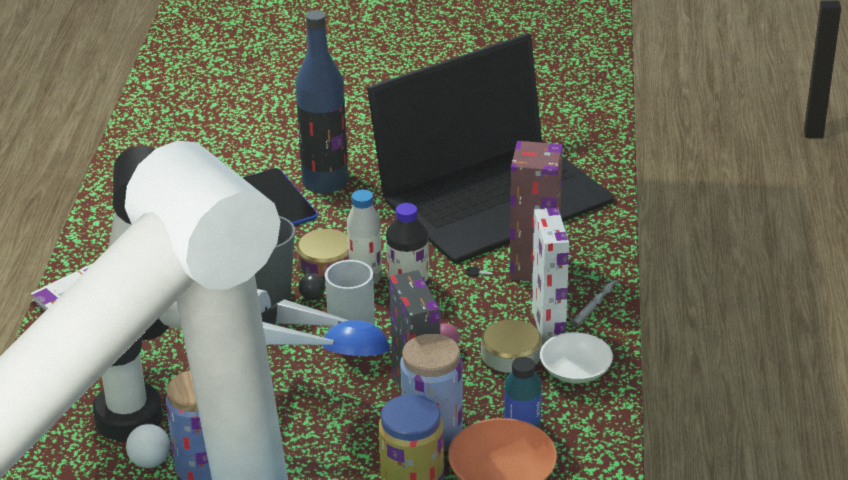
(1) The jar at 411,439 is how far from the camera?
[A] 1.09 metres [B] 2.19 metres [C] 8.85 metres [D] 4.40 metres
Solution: B
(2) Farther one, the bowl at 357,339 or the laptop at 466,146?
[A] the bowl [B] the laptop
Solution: B
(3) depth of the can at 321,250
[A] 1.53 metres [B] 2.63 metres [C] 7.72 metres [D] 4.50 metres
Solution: B
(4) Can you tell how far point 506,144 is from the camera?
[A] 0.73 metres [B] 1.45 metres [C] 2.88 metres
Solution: C
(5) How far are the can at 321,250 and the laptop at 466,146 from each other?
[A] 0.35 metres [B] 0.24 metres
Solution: A
